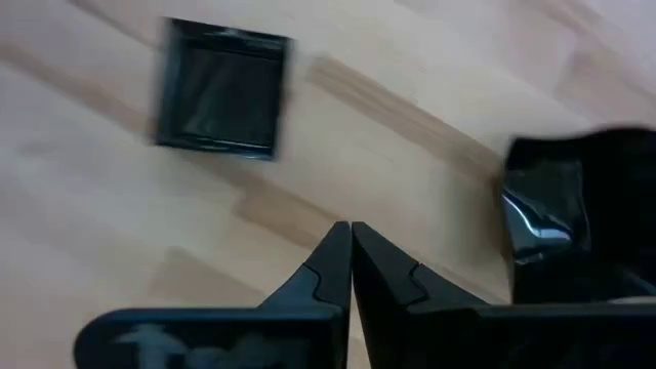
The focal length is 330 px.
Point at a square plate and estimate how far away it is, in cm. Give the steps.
Location: (222, 87)
Edges: (214, 151), (230, 27)
Size in pixels = sqrt((230 - 214)^2 + (151 - 27)^2) = 125 px
True size: about 6.1 cm
Distance from the camera = focal length * true size / size in pixels = 330 * 6.1 / 125 = 16.1 cm
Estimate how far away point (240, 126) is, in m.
0.165
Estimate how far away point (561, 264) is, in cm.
17.9
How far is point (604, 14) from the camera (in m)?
0.185
